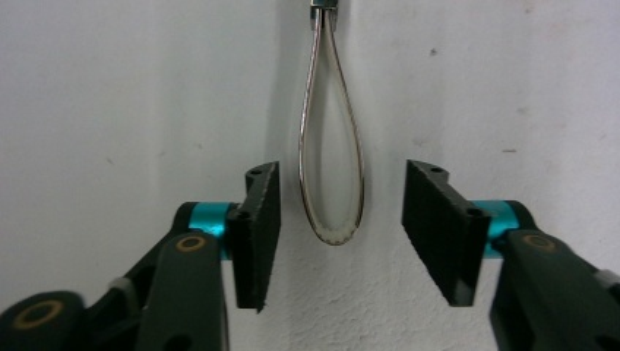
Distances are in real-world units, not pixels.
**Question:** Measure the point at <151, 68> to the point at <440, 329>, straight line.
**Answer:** 145 millimeters.

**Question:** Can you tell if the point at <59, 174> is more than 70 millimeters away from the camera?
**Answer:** Yes.

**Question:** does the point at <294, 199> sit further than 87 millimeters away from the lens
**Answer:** Yes.

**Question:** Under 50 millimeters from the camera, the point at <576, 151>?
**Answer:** No.

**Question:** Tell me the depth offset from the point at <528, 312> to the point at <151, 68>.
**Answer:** 60 millimeters.

